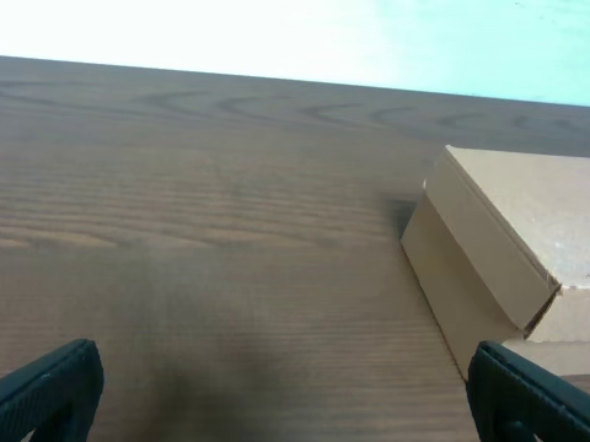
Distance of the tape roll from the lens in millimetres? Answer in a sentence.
I'd need a view that shows the tape roll, and this one doesn't.

